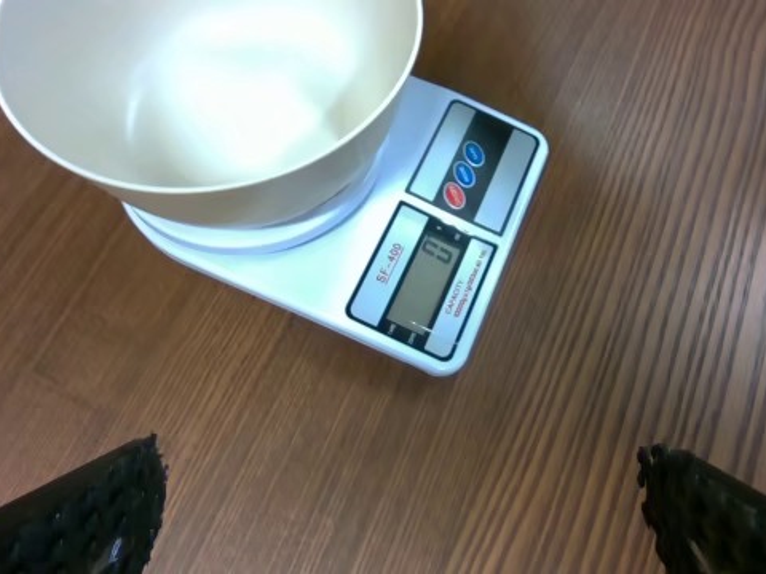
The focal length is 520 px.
<question>Grasp planning: width of the display seen at [420, 294]?</question>
<answer>~2.0 centimeters</answer>
<question>What's the biggest dimension of the display seen at [420, 294]?</question>
<answer>~5.0 centimeters</answer>
